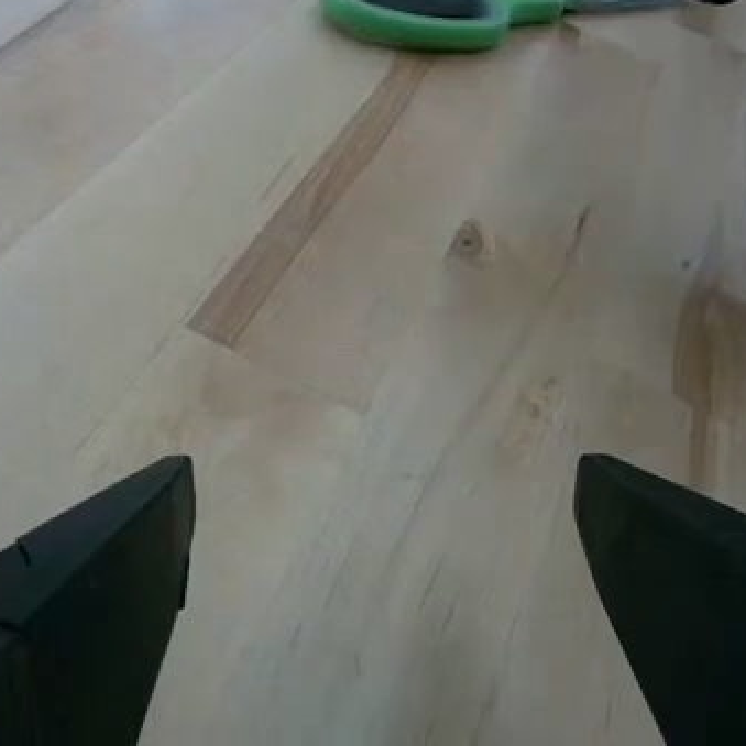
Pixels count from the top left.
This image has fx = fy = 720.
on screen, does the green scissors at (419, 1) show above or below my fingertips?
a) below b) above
b
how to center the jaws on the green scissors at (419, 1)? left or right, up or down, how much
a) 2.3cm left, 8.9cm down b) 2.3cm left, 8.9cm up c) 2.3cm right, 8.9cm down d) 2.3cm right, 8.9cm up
d
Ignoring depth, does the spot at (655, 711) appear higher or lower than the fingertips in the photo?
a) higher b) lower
b
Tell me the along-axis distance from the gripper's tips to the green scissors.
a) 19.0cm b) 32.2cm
a
